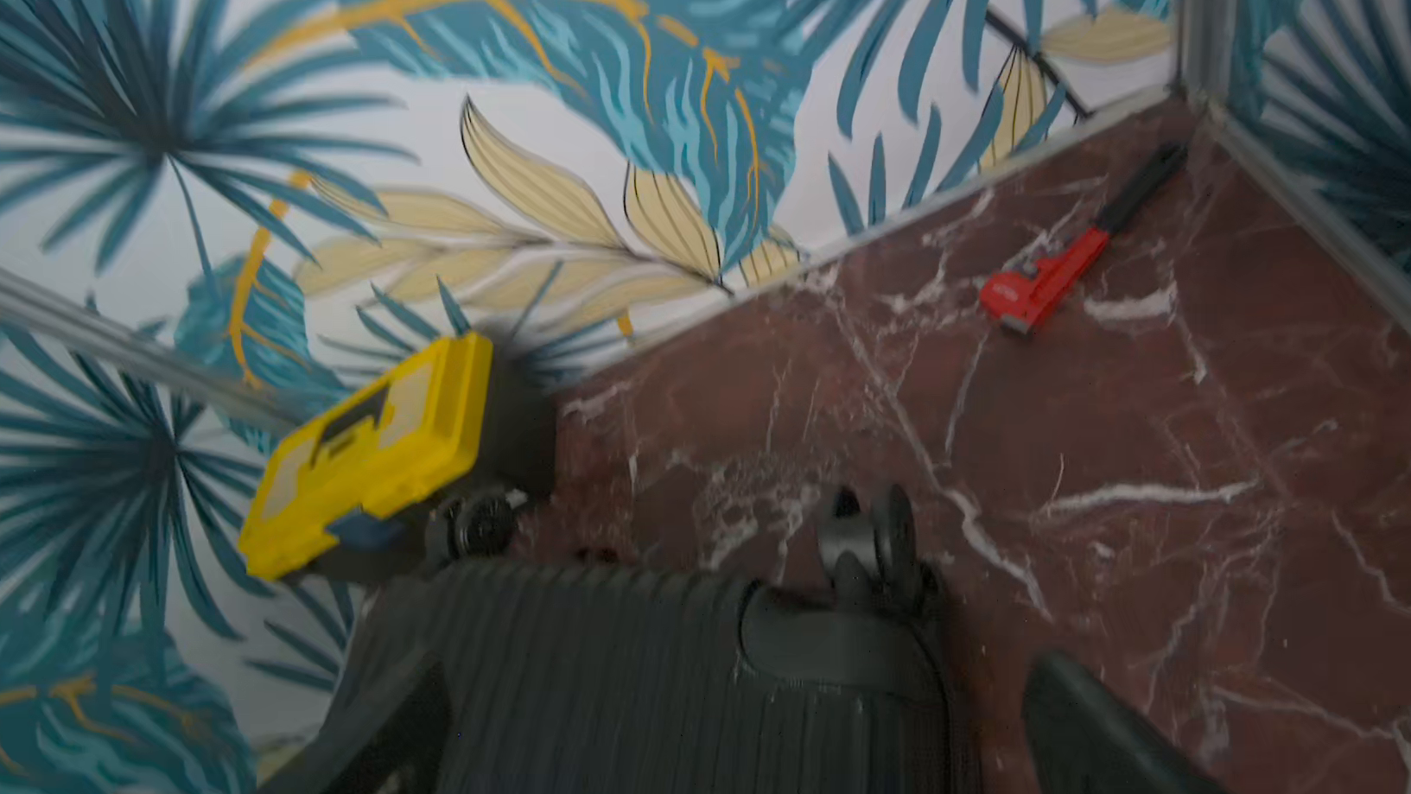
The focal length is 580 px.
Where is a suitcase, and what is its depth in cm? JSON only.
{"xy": [606, 717], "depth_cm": 28.7}
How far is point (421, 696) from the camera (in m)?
0.09
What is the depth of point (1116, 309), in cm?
48.1
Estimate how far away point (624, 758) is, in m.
0.27
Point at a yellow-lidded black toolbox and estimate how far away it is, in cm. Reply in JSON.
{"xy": [445, 433], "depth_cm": 61.0}
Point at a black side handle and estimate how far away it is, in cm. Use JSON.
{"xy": [1165, 163], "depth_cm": 51.0}
